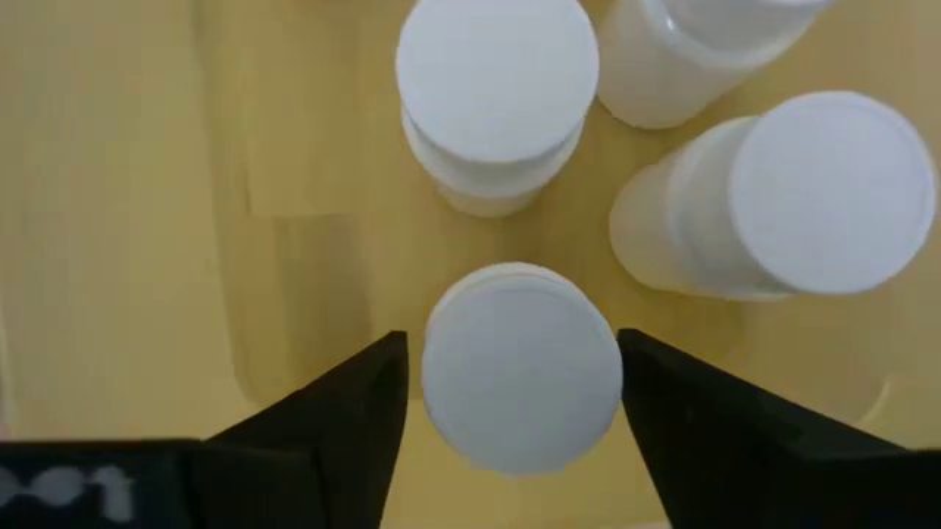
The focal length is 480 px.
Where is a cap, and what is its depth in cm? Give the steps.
Pixel: (831, 181)
Opposite edges: (832, 93), (832, 293)
Size in the image = 293 - 93 = 200 px
Actual size ≈ 3.4 cm
Depth = focal length · actual size / size in the image = 480 · 3.4 / 200 = 8.2 cm
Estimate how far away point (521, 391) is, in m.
0.085
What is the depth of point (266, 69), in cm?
15.6
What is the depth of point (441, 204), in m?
0.154
